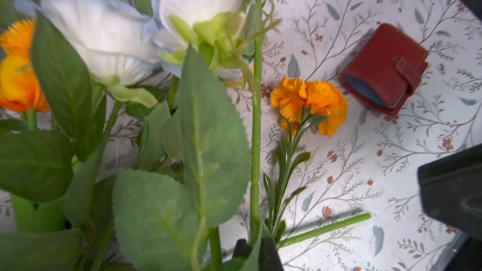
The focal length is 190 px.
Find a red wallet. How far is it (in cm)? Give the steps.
Position in the image: (384, 66)
Endpoints: (361, 102), (411, 38)
Size in pixels = √((411 − 361)² + (102 − 38)²) = 81 px
Physical size ≈ 10.1 cm
Depth = focal length × physical size / size in pixels = 190 × 10.1 / 81 = 23.7 cm
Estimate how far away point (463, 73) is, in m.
0.266
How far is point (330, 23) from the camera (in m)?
0.258
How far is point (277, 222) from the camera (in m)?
0.176
